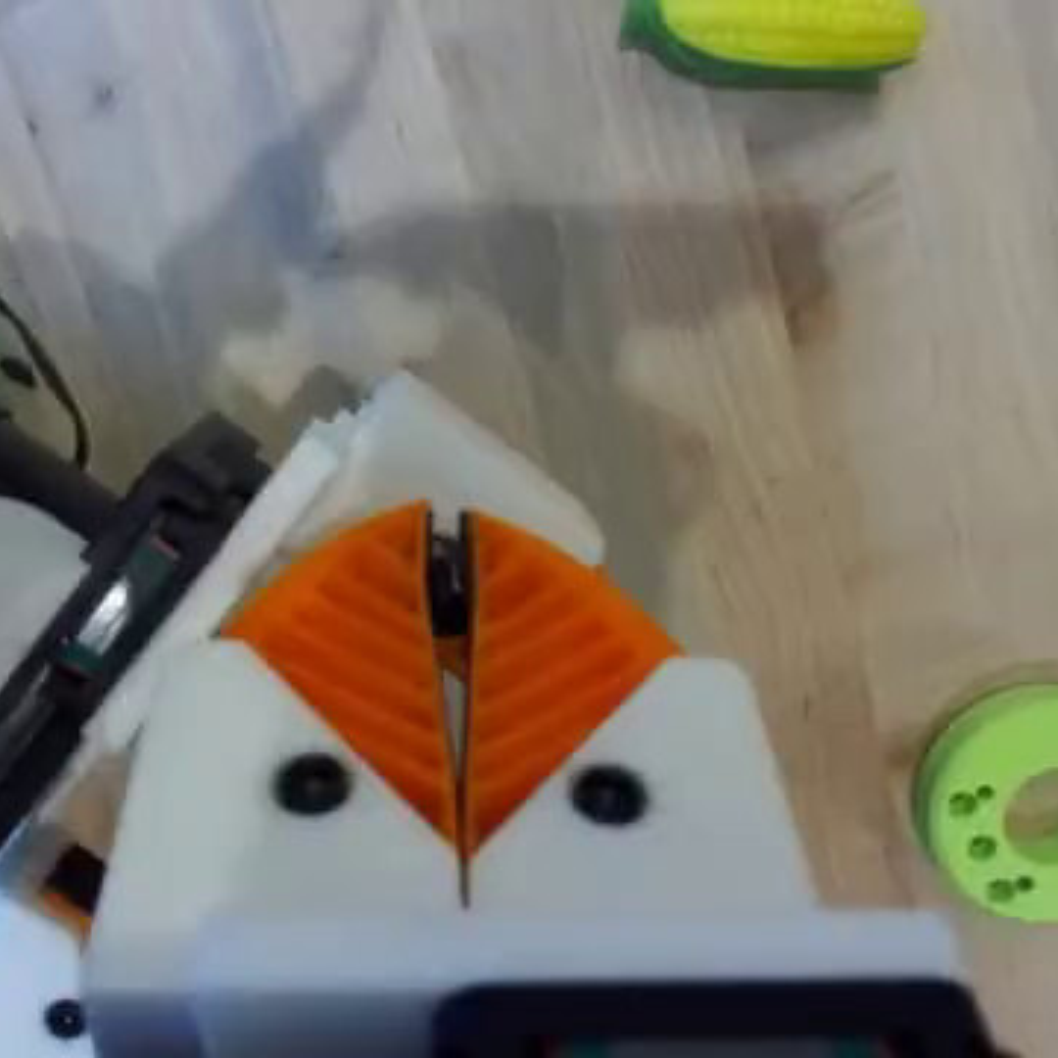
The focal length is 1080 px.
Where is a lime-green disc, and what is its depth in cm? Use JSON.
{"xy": [1056, 877], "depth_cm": 38.9}
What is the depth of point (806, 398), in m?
0.373
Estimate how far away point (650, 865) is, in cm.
12.3
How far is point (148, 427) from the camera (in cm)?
38.1
